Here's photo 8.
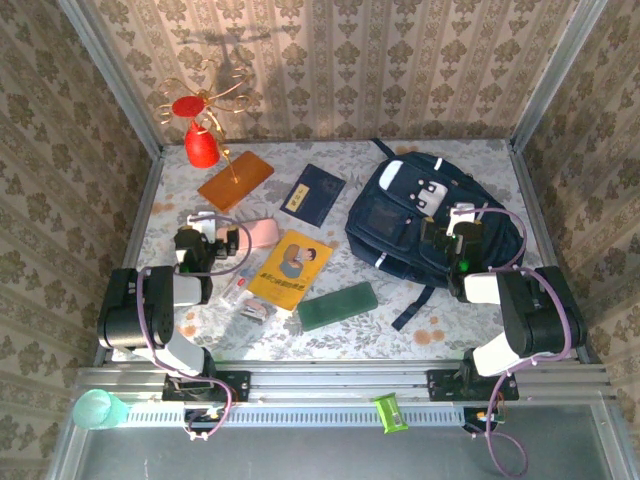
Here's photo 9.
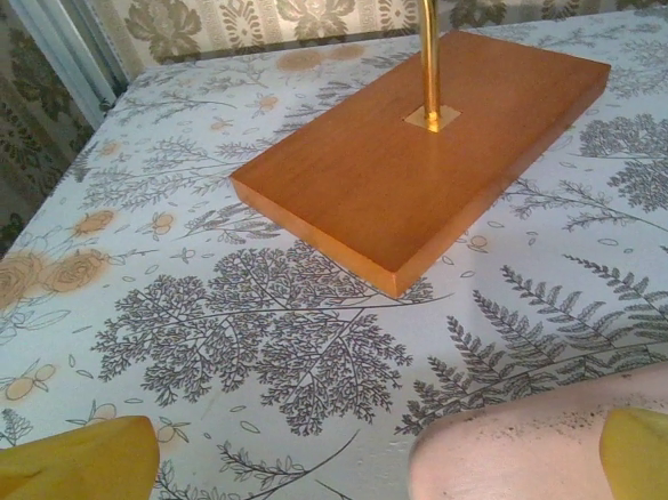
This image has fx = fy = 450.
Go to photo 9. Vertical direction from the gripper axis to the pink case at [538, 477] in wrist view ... Down
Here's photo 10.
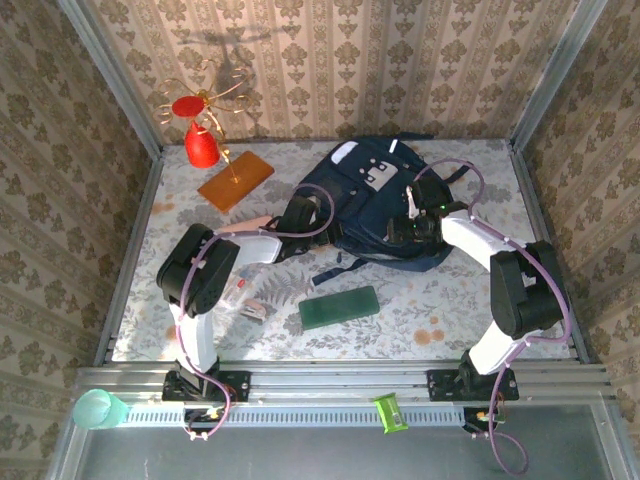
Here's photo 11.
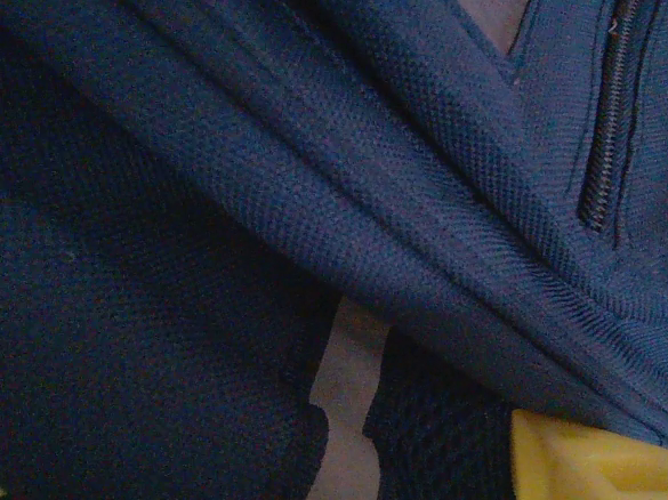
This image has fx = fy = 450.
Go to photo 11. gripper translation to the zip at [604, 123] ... Right 6.5 cm, then up 5.5 cm, then forward 6.3 cm
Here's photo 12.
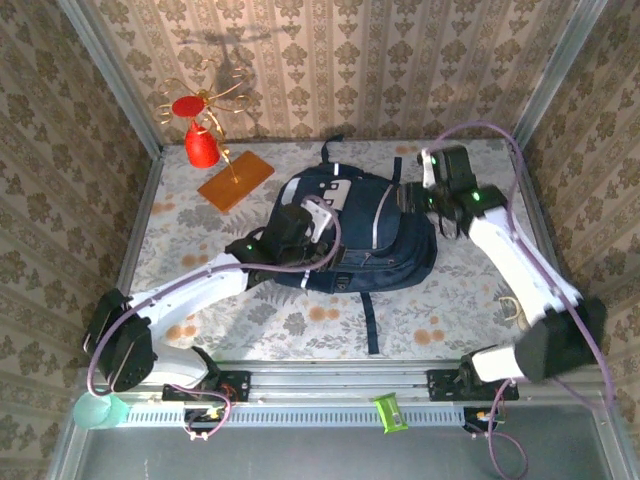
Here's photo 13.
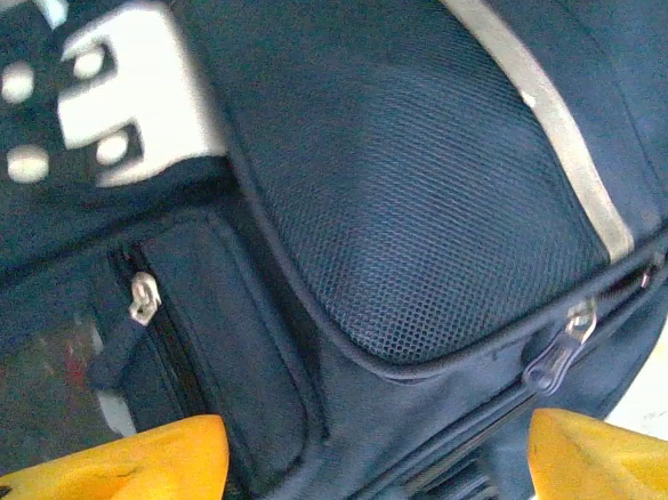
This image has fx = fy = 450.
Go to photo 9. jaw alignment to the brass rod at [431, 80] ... Right 3.1 cm, then up 6.1 cm
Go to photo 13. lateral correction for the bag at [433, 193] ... Right 1.9 cm
